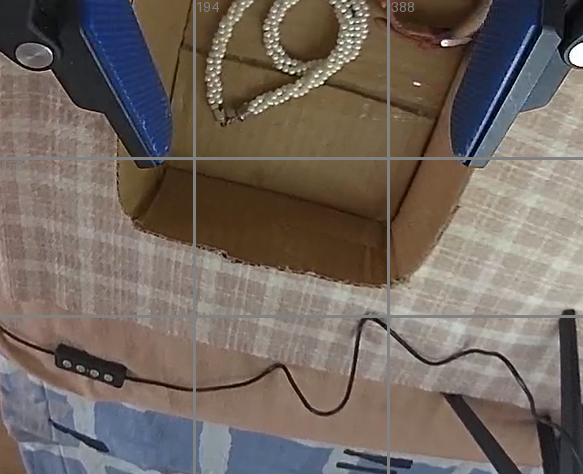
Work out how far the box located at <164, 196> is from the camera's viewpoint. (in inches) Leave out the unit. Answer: 12.2
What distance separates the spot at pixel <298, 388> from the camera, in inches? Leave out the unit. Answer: 17.4
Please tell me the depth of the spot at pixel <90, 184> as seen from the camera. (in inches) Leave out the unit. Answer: 13.5
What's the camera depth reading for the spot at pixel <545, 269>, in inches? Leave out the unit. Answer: 13.9
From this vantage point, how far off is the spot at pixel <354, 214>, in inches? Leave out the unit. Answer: 13.2
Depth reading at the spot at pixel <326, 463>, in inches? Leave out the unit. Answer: 21.2
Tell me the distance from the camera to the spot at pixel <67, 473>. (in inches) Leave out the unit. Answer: 24.4
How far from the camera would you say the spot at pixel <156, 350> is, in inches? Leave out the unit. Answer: 16.9
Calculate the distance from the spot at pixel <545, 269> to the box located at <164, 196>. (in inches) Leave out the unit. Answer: 10.6
